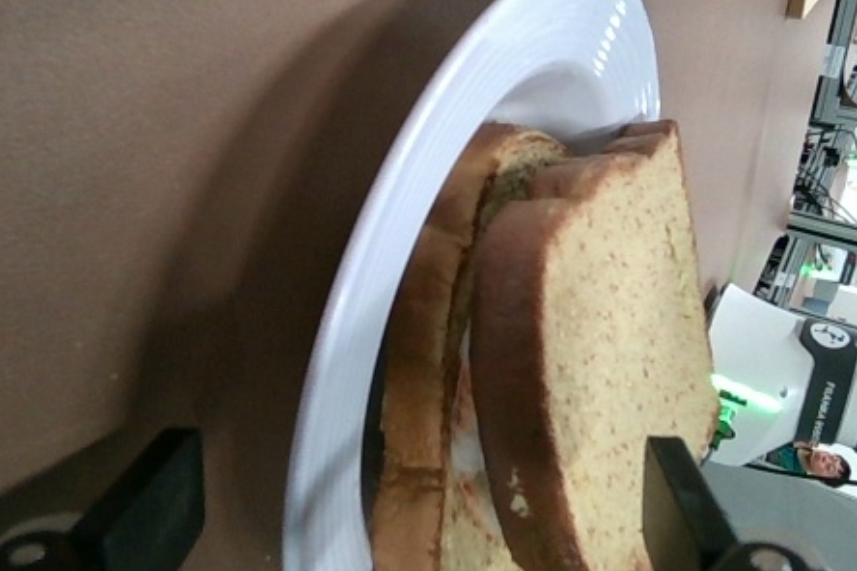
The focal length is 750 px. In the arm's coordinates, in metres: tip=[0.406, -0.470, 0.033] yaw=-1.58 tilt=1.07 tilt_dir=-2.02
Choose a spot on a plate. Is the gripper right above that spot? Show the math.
Plate: at (556, 60)
Where the gripper would land: (280, 408)
Gap right in the image ~ 0.089 m
Gap up in the image ~ 0.069 m
Image right, in the arm's axes = (cos(yaw), sin(yaw)) = (cos(-1.58), sin(-1.58)) = (-0.009, -1.000)
Image up, in the arm's axes = (-sin(yaw), cos(yaw)) = (1.000, -0.009)
Move = gap right * image right + gap up * image up = 0.089 * (-0.009, -1.000) + 0.069 * (1.000, -0.009) = (0.068, -0.090) m
New position = tip + move = (0.406, -0.470) + (0.068, -0.090) = (0.474, -0.560) m
Distance to move = sqrt(0.068**2 + (-0.090)**2) = 0.113 m
Lined up (within 0.02 m)? 0.113 >= 0.02, so no
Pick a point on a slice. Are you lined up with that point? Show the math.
Slice: at (591, 340)
Where the gripper would land: (280, 408)
Gap right in the image ~ 0.056 m
Gap up in the image ~ 0.007 m
Image right, in the arm's axes = (cos(yaw), sin(yaw)) = (cos(-1.58), sin(-1.58)) = (-0.009, -1.000)
Image up, in the arm's axes = (-sin(yaw), cos(yaw)) = (1.000, -0.009)
Move = gap right * image right + gap up * image up = 0.056 * (-0.009, -1.000) + 0.007 * (1.000, -0.009) = (0.006, -0.056) m
New position = tip + move = (0.406, -0.470) + (0.006, -0.056) = (0.412, -0.526) m
Distance to move = sqrt(0.006**2 + (-0.056)**2) = 0.056 m
Lined up (within 0.02 m)? 0.056 >= 0.02, so no
